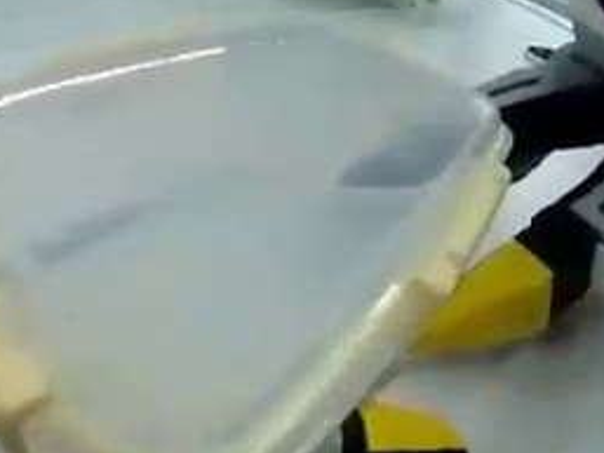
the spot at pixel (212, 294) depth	14 centimeters
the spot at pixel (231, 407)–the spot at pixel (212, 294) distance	4 centimeters
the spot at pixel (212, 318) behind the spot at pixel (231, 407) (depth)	2 centimeters
